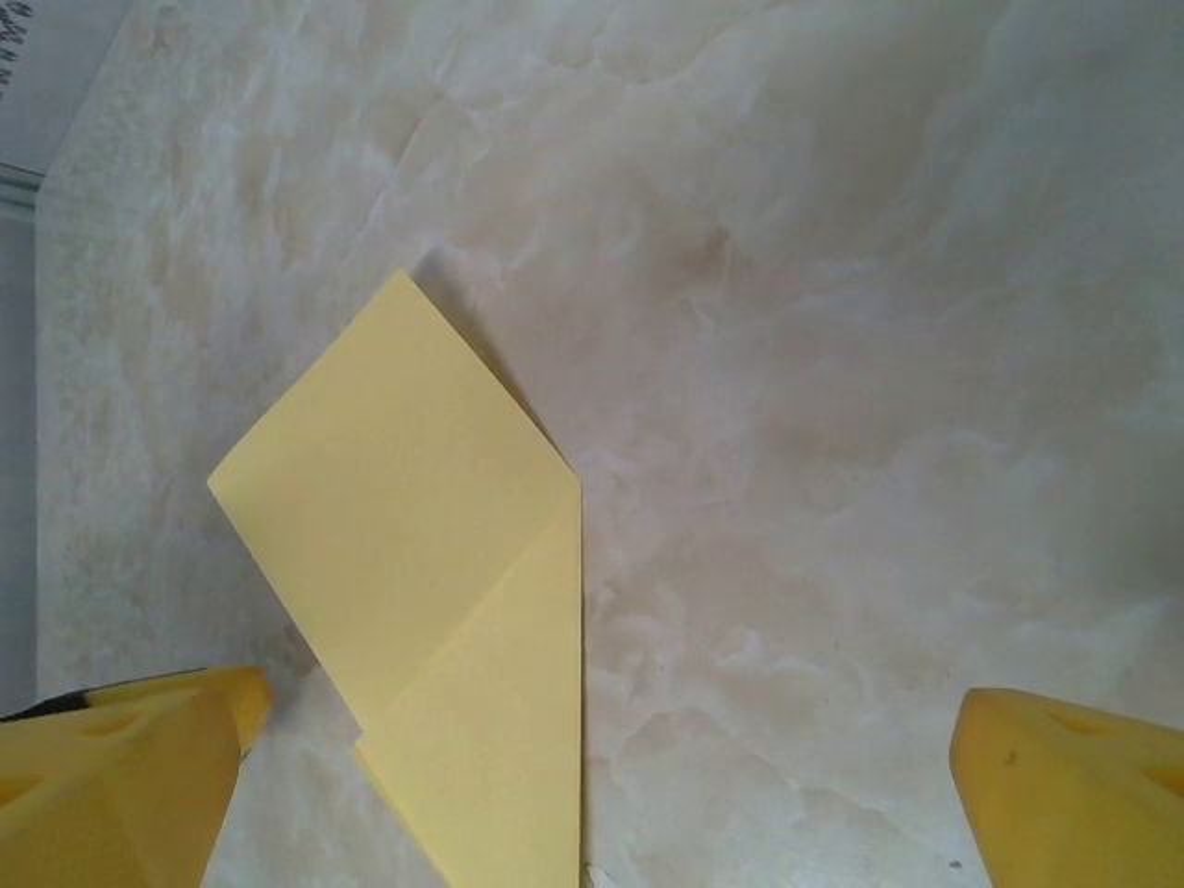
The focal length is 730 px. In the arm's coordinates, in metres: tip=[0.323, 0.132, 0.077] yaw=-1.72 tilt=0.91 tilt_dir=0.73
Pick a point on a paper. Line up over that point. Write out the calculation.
Paper: at (404, 509)
Where the gripper would land: (835, 652)
Gap right in the picture ≈ -0.119 m
Gap up in the picture ≈ 0.028 m
Picture right, in the arm's axes = (cos(yaw), sin(yaw)) = (cos(-1.72), sin(-1.72)) = (-0.149, -0.989)
Picture up, in the arm's axes = (-sin(yaw), cos(yaw)) = (0.989, -0.149)
Move = gap right · picture right + gap up · picture up = -0.119 · (-0.149, -0.989) + 0.028 · (0.989, -0.149) = (0.045, 0.114) m
Target = tip + move = (0.323, 0.132) + (0.045, 0.114) = (0.368, 0.246) m
Distance to move = √(0.045² + 0.114²) = 0.123 m
Lined up before the move (within 0.02 m)? 0.123 ≥ 0.02, so no
